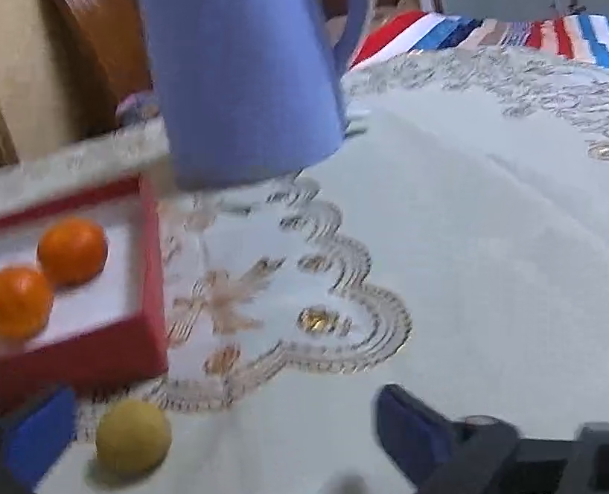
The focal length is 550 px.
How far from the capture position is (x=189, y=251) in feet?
1.12

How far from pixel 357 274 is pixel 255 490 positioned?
0.446 ft

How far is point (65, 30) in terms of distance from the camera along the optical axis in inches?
48.01

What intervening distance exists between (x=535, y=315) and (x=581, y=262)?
4.9cm

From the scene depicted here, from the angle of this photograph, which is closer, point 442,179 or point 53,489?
point 53,489

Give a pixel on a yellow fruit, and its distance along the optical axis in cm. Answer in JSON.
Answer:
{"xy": [133, 438], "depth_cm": 18.2}

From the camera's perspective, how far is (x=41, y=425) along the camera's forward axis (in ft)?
0.33

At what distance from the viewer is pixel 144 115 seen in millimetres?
1167

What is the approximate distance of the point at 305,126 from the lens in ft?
1.42

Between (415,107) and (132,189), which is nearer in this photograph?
(132,189)

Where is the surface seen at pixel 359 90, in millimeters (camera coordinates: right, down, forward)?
(67, -181, 628)

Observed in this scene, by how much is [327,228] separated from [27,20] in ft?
3.81

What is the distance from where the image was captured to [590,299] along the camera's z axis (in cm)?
22.8

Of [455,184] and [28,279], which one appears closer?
[28,279]

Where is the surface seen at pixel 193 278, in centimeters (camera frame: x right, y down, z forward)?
(-6.3, 1.8, 31.0)

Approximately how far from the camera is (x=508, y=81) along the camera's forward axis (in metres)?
0.57

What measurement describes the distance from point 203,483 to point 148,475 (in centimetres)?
2.3

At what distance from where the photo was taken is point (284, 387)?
216 millimetres
